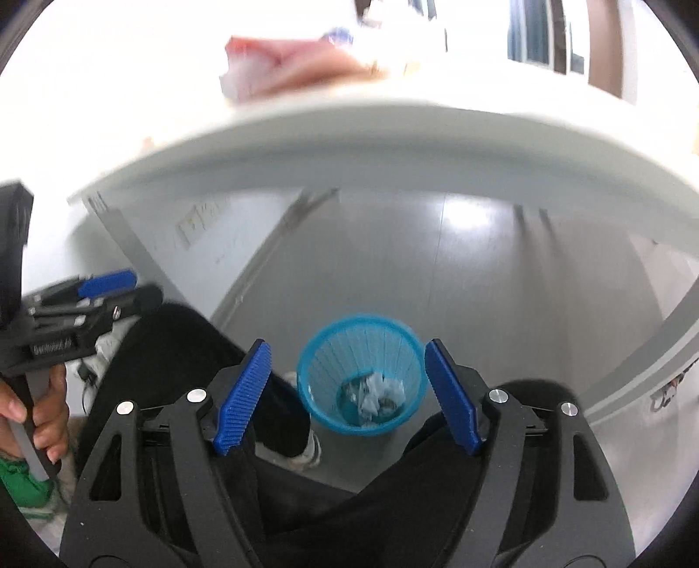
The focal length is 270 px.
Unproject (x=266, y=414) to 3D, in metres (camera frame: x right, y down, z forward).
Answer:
(-0.147, 0.251, 0.432)

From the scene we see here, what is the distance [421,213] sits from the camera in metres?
1.199

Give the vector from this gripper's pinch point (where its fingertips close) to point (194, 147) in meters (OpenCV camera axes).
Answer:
(-0.106, -0.126, 0.018)

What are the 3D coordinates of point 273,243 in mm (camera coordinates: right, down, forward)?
(-331, -156, 1181)

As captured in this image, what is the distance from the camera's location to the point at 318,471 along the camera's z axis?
0.557 m

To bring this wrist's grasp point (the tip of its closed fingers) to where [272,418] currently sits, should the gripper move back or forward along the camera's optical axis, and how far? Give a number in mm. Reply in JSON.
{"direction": "forward", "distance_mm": 310}

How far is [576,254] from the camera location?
870mm

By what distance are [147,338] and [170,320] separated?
0.044 meters

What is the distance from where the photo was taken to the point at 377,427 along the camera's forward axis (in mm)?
420

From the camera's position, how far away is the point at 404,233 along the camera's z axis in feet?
3.677

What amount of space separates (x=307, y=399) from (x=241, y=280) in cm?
67.1

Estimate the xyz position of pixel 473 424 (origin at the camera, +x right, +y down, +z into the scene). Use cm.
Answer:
(3.8, 4.5, 6.6)

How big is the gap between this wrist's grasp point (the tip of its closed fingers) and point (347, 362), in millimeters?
578

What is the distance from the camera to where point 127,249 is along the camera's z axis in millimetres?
414

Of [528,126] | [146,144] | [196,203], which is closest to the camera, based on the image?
[528,126]

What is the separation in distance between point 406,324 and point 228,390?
0.789 meters

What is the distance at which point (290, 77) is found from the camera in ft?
0.472

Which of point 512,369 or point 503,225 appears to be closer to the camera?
point 512,369

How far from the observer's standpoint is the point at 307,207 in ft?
4.504

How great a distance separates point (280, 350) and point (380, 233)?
2.113 feet

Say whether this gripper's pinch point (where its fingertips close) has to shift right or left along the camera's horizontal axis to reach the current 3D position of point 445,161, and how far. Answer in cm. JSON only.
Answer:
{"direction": "right", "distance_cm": 4.7}

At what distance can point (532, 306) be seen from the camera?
2.532ft

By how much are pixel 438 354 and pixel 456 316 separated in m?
0.784

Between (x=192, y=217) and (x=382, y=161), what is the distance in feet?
2.625

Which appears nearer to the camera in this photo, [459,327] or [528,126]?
[528,126]

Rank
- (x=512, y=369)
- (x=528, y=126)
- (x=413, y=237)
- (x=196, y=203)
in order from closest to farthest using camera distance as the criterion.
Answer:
(x=528, y=126) → (x=512, y=369) → (x=196, y=203) → (x=413, y=237)

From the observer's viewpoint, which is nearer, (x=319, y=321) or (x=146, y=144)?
(x=146, y=144)
